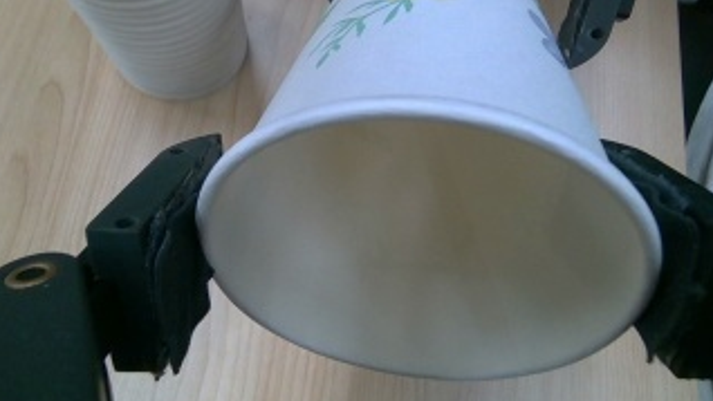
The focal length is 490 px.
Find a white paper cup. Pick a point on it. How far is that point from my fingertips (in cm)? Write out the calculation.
Where the fingertips would meet: pixel (390, 167), depth ≈ 11.2 cm
White paper cup: pixel (429, 229), depth ≈ 10.6 cm
Ahead = object depth − fingertip depth = 10.6 − 11.2 = -0.6 cm
Right of the fingertips ≈ 0.8 cm
Down from the fingertips ≈ 1.3 cm
Distance = √(ahead² + right² + down²) = √((-0.6)² + 0.8² + 1.3²) = 1.6 cm
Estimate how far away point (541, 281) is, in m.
0.089
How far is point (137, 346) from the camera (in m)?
0.074
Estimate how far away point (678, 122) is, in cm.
27.9
